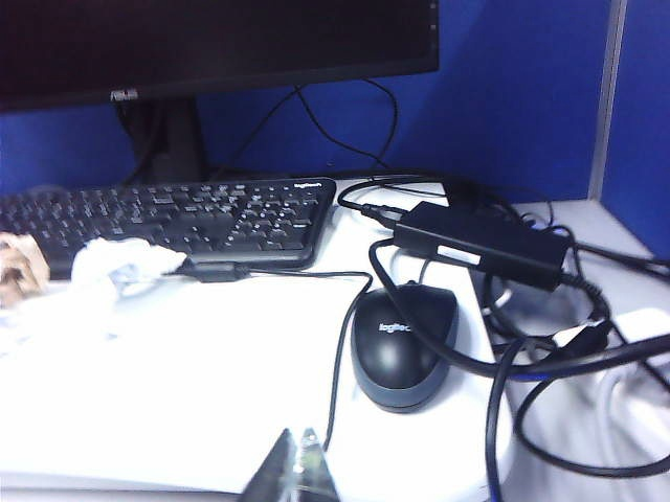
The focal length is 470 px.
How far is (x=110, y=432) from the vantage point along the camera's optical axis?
26.4 cm

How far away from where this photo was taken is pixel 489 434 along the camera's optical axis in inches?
6.61

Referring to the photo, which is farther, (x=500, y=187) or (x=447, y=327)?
(x=500, y=187)

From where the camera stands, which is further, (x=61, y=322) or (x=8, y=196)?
(x=8, y=196)

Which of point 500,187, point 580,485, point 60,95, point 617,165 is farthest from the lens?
point 500,187

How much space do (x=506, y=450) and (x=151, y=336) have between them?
0.804 feet

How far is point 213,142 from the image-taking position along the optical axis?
25.30 inches

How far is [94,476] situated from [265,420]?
91 mm

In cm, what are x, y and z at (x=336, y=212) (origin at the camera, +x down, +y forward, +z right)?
(-3.9, 50.7, -0.5)

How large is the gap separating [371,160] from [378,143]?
24 millimetres

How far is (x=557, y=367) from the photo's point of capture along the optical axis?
0.18 metres

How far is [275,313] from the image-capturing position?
1.151 feet

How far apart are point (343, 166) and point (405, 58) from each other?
0.22 meters

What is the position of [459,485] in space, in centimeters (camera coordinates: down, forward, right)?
(10.5, 21.3, 5.2)

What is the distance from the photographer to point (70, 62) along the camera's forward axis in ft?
1.54

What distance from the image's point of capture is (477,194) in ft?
1.93

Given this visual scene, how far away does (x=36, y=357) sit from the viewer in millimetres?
334

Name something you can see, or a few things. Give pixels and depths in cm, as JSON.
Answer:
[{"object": "mouse", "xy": [400, 346], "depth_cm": 25.5}, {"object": "power brick", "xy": [487, 244], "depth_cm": 37.1}, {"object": "bluish-white ball", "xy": [120, 267], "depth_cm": 38.1}]
